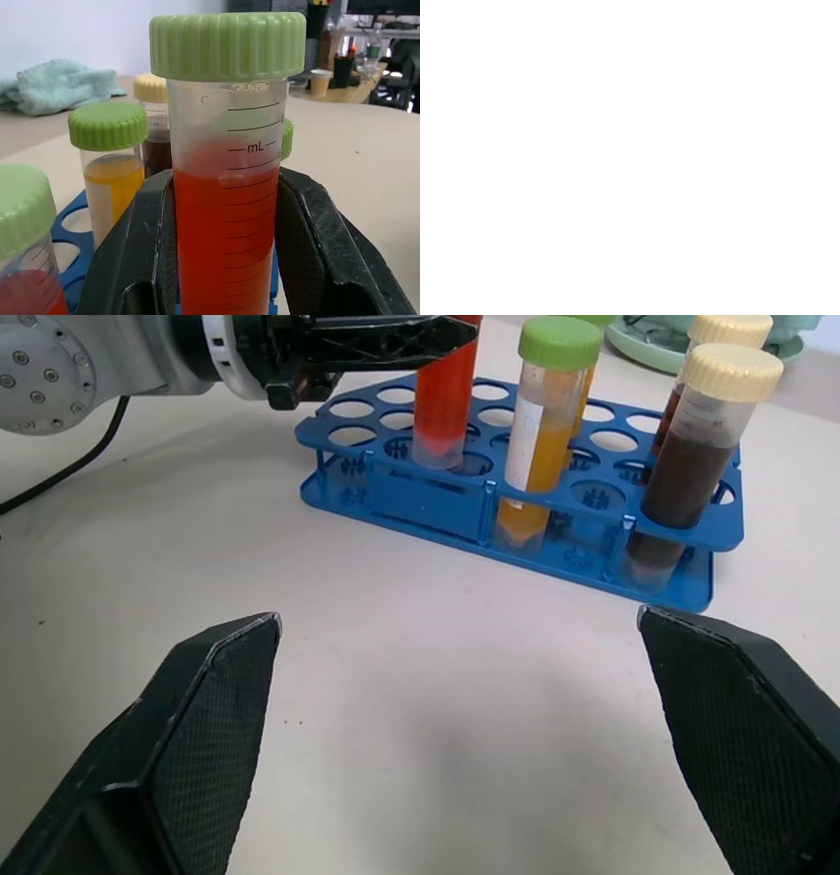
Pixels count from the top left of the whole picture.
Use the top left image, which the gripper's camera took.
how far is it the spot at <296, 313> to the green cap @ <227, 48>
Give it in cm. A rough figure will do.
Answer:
6
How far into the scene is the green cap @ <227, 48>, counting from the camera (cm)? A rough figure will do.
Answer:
6
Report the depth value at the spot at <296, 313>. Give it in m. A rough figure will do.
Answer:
0.07
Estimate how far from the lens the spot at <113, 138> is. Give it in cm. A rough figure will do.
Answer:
14
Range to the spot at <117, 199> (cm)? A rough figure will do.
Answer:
16
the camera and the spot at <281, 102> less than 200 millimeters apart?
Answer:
Yes
